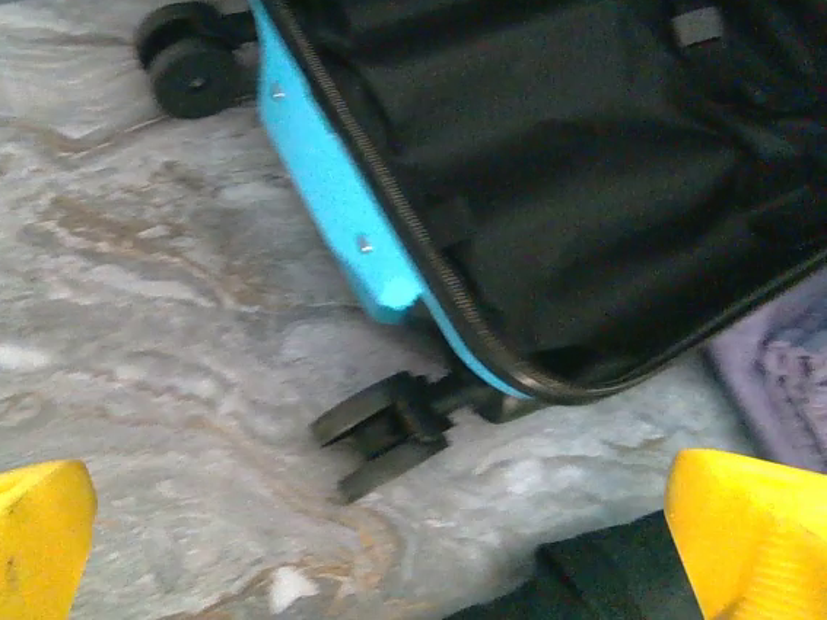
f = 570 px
[request] Turned a quarter turn counterclockwise, would the black wheel seen at (193, 73) sit above the luggage seen at (546, 130) in the picture?
[reply] no
[request] If the camera rolled a half turn around its lens axis, which side of the image would the luggage seen at (546, 130) be on, left or right?
[reply] left
[request] When adding a border on one side to centre the black wheel seen at (193, 73), which side gets the border, right or left?
[reply] left
